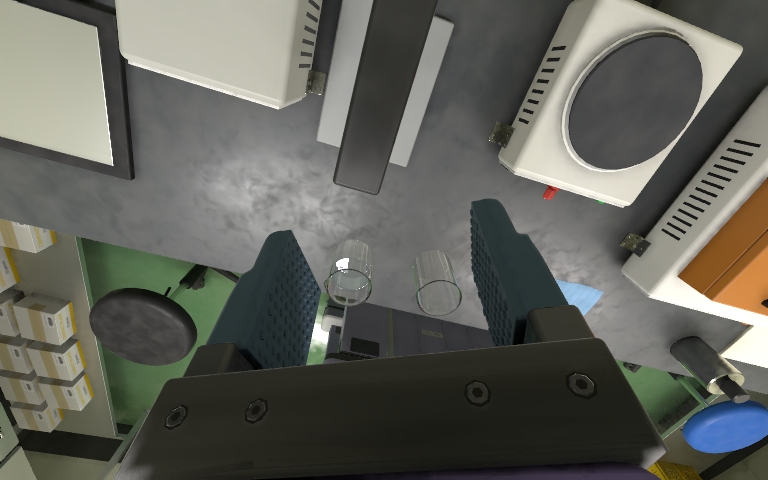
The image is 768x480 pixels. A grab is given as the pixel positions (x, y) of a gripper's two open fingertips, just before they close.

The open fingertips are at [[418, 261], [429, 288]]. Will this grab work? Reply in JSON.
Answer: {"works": true}

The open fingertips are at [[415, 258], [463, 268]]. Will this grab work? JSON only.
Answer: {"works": false, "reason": "slips"}

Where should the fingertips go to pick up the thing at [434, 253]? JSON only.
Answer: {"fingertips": [[410, 278], [455, 267]]}

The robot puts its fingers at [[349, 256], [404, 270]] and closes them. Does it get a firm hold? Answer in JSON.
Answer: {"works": false, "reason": "finger_hits_object"}

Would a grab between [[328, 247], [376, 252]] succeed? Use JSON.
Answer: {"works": false, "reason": "slips"}

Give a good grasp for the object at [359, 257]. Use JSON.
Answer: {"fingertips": [[324, 260], [379, 265]]}

